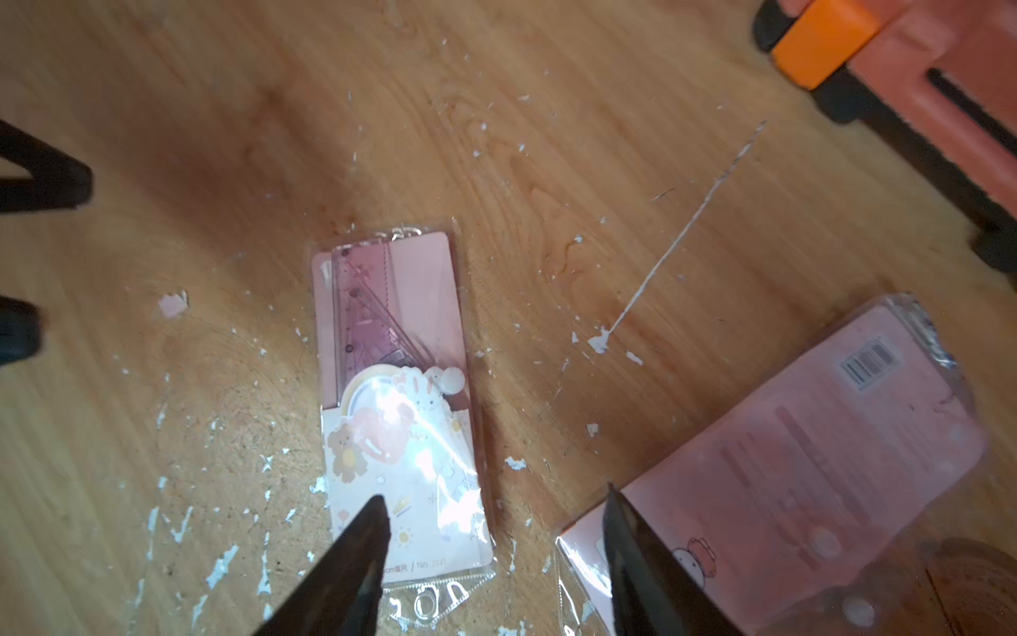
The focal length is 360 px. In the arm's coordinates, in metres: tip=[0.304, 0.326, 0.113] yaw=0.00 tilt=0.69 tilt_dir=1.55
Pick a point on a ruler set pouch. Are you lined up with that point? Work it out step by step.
Ruler set pouch: pixel (397, 414)
Spot straight below the gripper: (496, 457)
Offset right in the image ≈ -0.053 m
Offset up in the image ≈ 0.020 m
Image right, in the arm's axes = (cos(yaw), sin(yaw)) = (cos(0.00), sin(0.00)) = (1.000, 0.000)
Image up, in the arm's axes = (-sin(yaw), cos(yaw)) = (0.000, 1.000)
Move = offset right * image right + offset up * image up = -0.053 * (1.000, 0.000) + 0.020 * (0.000, 1.000) = (-0.053, 0.020) m
Goal = tip + move = (0.304, 0.326) + (-0.053, 0.020) = (0.251, 0.346) m
Distance to move = sqrt((-0.053)^2 + 0.020^2) = 0.057 m
Lined up (within 0.02 m)? 0.057 >= 0.02, so no
